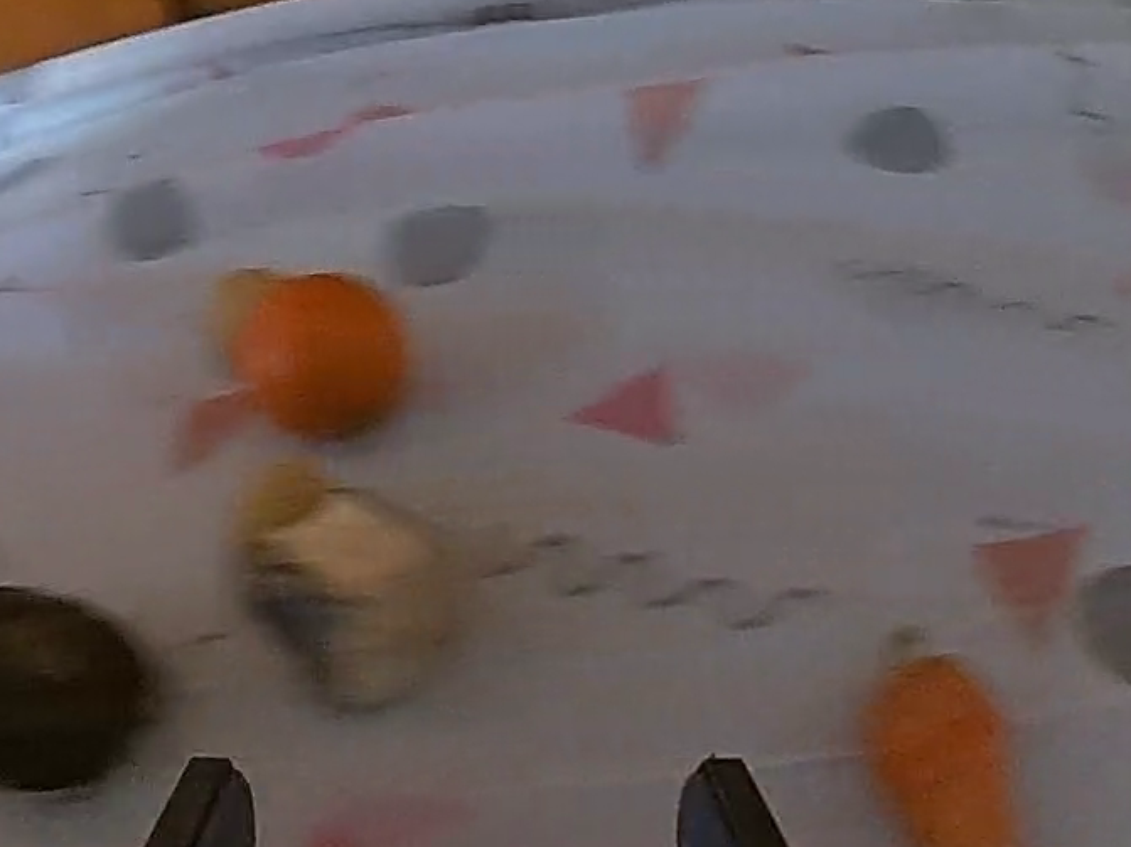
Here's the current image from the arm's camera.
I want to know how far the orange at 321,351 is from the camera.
about 22.2 cm

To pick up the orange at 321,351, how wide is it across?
about 4.0 cm

